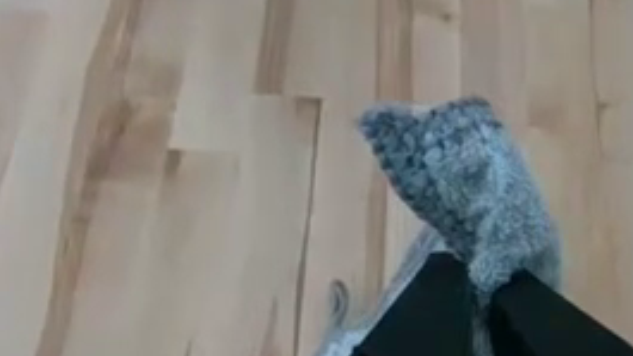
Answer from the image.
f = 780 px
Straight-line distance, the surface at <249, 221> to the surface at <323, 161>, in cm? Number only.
5.7
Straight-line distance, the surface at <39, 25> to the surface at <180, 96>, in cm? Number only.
10.8
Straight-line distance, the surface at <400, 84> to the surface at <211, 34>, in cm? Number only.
12.7
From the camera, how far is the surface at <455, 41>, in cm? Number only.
50.8
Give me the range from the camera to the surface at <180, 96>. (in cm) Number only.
48.8
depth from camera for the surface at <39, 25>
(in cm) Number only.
51.4
